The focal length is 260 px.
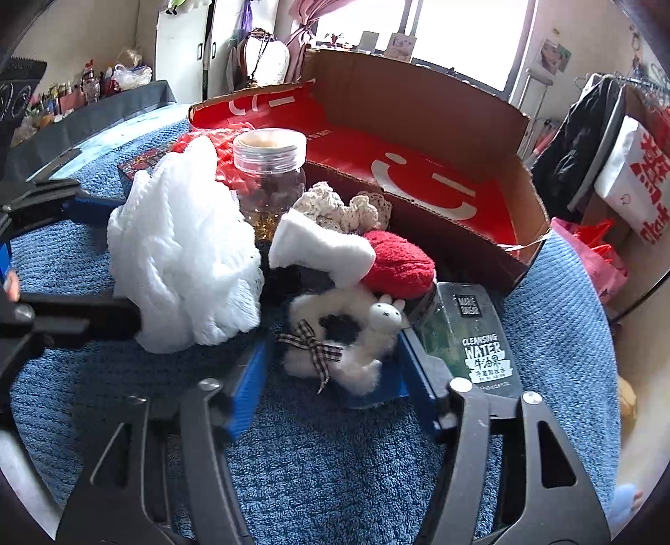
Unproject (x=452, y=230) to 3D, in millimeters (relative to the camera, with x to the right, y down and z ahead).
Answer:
(81, -25, 160)

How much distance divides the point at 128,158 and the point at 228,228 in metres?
0.293

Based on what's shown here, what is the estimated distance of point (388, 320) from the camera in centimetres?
11.1

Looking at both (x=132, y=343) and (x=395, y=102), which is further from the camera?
(x=395, y=102)

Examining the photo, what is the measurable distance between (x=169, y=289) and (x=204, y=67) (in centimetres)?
189.5

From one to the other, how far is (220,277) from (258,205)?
0.064m

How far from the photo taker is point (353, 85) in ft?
1.155

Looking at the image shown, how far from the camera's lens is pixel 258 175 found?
0.124 metres

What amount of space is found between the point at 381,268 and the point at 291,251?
45 millimetres

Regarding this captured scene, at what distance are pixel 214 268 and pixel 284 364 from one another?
6.0cm

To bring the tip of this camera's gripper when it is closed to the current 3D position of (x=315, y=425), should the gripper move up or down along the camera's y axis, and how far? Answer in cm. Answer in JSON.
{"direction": "down", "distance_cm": 3.6}

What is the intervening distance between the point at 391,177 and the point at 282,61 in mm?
1937

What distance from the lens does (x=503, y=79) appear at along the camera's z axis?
1.093m

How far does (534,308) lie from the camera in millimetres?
177

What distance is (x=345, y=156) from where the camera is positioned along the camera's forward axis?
29.8 centimetres

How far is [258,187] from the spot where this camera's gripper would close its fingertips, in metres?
0.089

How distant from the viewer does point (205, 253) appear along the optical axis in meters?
0.086

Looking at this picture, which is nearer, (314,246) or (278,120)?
(314,246)

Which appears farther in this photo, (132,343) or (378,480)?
(132,343)

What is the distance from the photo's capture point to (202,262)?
84 millimetres

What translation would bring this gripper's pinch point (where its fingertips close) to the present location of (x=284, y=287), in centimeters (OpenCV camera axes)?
(-2.6, -2.6, 0.4)

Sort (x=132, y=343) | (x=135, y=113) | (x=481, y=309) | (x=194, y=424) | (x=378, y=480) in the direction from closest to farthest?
1. (x=194, y=424)
2. (x=378, y=480)
3. (x=132, y=343)
4. (x=481, y=309)
5. (x=135, y=113)

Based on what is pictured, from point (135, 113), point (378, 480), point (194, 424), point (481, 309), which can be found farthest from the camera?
point (135, 113)

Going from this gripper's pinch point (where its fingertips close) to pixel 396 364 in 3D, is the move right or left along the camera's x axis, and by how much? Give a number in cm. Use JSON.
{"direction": "right", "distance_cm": 2.7}

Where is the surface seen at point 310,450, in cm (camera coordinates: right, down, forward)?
(-1.0, 8.2, 9.5)

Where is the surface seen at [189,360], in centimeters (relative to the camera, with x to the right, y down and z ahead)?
(-7.4, 4.8, 11.3)

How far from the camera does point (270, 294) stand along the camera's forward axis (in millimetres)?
132
